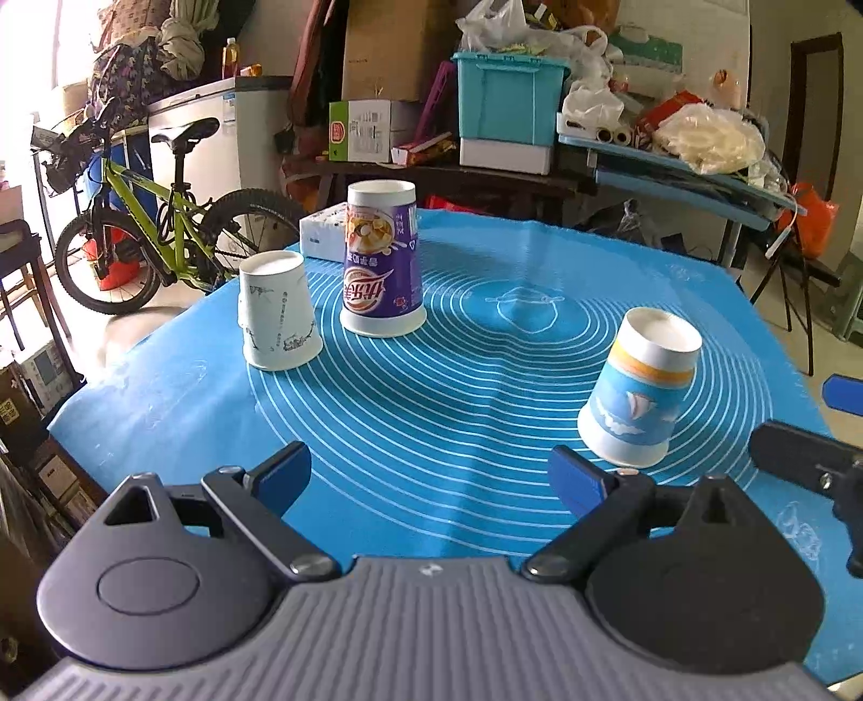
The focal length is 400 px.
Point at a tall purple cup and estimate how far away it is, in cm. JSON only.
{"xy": [381, 258], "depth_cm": 31.4}
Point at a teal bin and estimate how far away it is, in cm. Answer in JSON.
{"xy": [507, 102], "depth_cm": 96.0}
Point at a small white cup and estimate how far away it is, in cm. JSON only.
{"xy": [278, 313], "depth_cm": 28.1}
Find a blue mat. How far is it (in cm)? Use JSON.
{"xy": [485, 377], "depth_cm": 30.3}
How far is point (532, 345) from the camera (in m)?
0.346
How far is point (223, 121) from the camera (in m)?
1.126
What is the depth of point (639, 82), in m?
1.035
